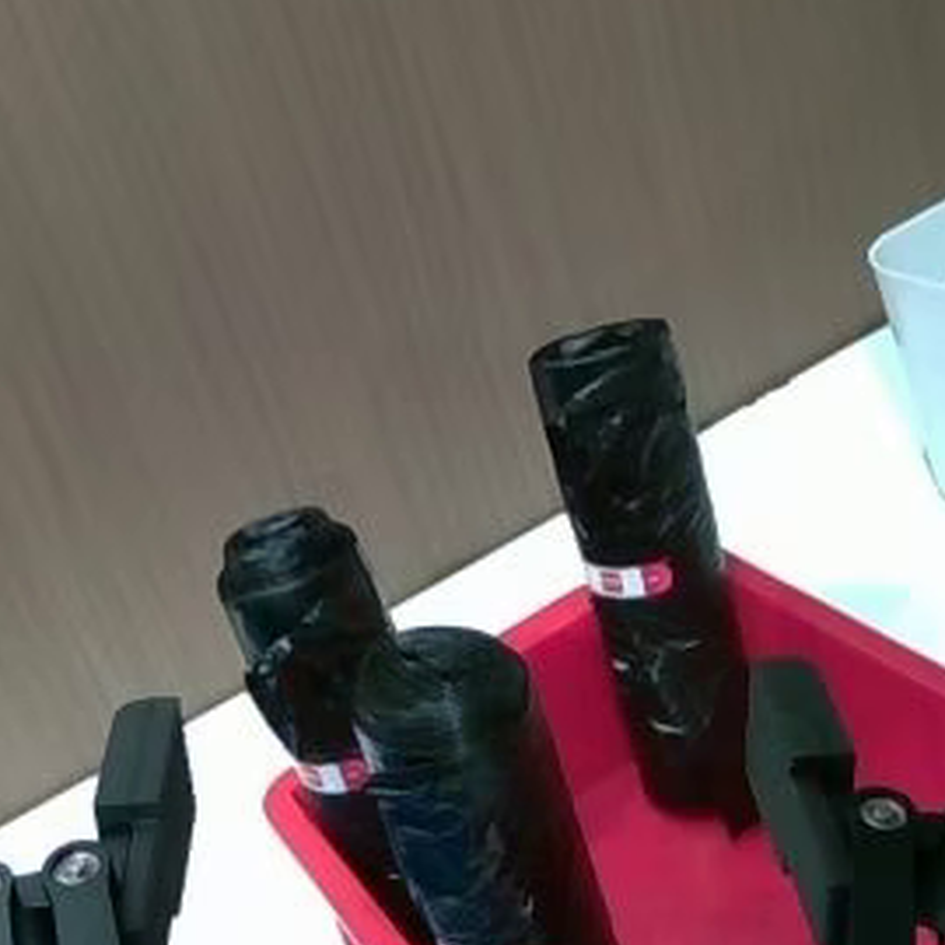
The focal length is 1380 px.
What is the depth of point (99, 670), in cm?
57.9
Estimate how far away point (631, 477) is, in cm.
42.3
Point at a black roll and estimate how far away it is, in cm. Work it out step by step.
Location: (488, 841)
Edge pixels: (397, 856), (567, 801)
Span in pixels = sqrt((567 - 397)**2 + (856 - 801)**2) = 179 px
Real span ~ 4.0 cm
Depth = focal length * real span / span in pixels = 1380 * 4.0 / 179 = 30.8 cm
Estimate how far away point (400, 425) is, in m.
0.623
